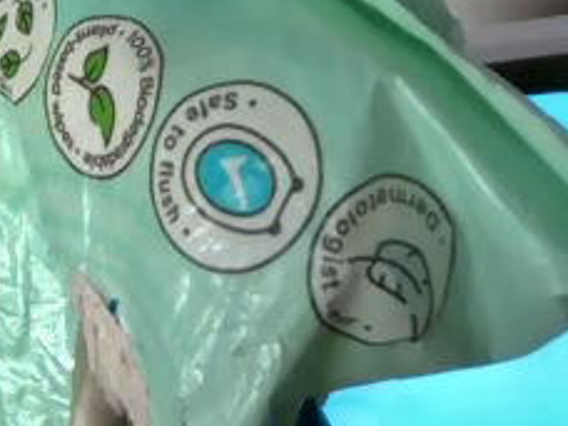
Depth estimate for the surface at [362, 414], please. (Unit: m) 0.164 m
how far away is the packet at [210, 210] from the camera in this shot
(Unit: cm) 7.6 cm
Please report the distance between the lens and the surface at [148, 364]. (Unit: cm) 7.6 cm
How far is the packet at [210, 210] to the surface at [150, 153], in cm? 0.9 cm
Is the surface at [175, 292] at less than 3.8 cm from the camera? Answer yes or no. no
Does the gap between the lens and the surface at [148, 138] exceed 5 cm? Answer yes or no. yes
